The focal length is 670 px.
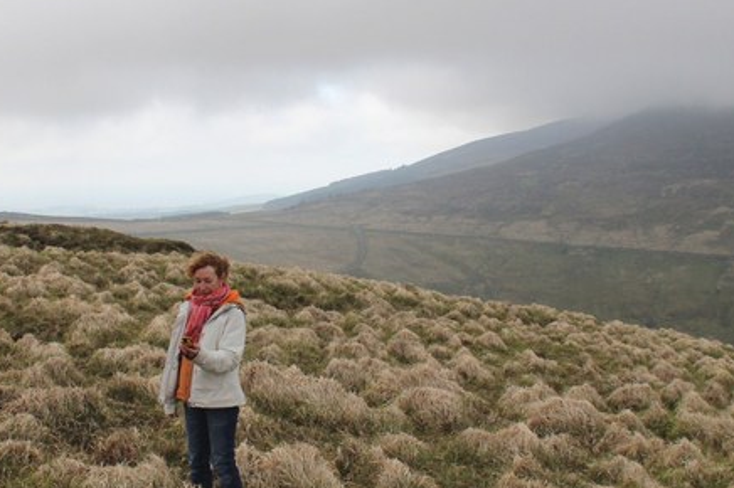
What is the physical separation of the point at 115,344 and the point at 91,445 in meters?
5.24

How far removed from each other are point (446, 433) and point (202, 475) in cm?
586

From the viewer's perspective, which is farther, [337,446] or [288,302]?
[288,302]

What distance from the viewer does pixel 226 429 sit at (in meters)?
7.25

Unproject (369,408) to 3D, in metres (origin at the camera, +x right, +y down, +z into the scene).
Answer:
(0.00, 3.08, 12.55)

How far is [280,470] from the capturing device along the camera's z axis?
8356 mm

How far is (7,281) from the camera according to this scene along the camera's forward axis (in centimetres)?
1773

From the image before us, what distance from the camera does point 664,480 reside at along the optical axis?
1138cm

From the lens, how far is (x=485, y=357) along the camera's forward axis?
772 inches

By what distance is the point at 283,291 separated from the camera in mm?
23848

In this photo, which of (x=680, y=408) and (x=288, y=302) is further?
(x=288, y=302)

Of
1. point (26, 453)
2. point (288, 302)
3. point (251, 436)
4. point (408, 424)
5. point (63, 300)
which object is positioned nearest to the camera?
point (26, 453)

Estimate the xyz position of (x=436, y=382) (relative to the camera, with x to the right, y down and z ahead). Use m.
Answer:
(1.45, 3.08, 15.01)

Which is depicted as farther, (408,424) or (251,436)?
(408,424)

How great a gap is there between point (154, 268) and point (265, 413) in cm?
1408

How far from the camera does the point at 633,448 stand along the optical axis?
12.5 metres

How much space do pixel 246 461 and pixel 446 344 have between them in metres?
11.9

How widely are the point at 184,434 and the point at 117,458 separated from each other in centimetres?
146

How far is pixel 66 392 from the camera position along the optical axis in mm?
9625

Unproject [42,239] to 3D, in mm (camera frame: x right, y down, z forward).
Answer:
(-14388, -159, 27962)

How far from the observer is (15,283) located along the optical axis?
1742cm

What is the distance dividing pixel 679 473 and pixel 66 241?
24.9 m

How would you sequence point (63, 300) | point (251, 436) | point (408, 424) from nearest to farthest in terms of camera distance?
point (251, 436) < point (408, 424) < point (63, 300)
